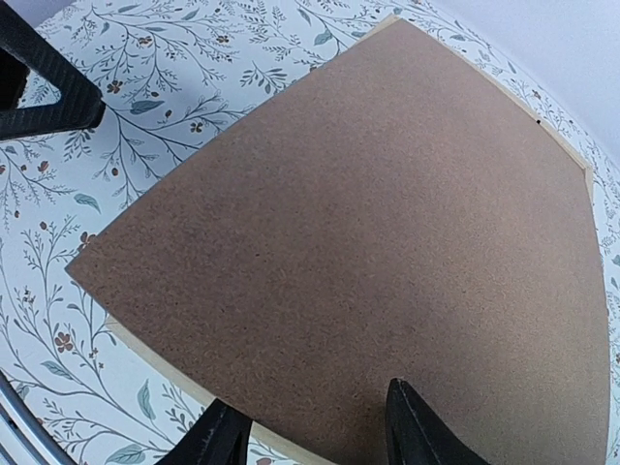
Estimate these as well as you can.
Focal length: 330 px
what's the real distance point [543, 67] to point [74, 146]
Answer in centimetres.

Around 63.9 cm, point to point.

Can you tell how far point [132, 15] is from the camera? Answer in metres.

It's roughly 0.306 m from the lens.

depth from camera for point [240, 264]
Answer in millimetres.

Maybe 102 mm.

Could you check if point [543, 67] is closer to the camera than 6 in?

Nope

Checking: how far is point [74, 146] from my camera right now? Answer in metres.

About 0.237 m from the camera.

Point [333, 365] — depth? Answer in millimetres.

The camera is 95 mm from point [333, 365].

